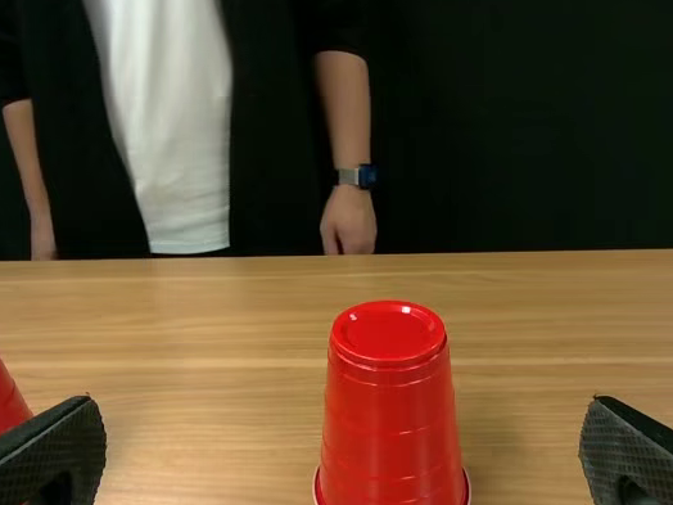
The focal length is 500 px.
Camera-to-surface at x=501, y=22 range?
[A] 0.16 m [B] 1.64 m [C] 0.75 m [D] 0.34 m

C

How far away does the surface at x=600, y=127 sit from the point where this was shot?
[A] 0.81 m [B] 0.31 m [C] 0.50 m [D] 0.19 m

A

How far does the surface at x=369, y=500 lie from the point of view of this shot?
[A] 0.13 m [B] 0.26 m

B

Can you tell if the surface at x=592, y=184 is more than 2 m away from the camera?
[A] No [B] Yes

A

